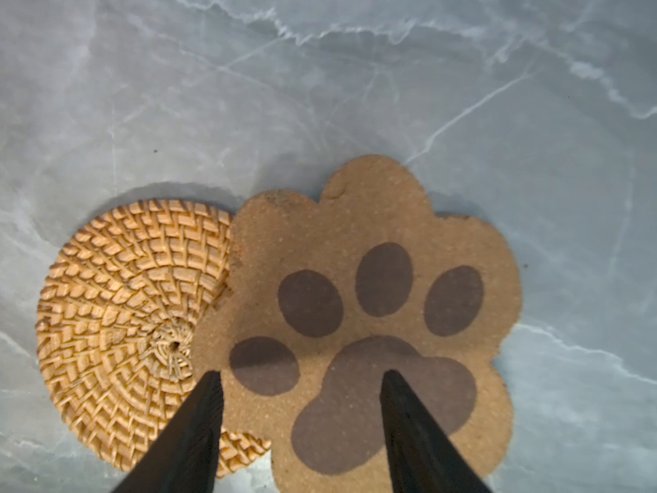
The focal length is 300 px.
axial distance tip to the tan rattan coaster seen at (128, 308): 3 centimetres
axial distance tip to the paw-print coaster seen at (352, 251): 3 centimetres
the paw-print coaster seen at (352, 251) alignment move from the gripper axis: Right by 2 centimetres, then up by 3 centimetres
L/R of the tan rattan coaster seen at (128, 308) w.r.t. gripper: Left
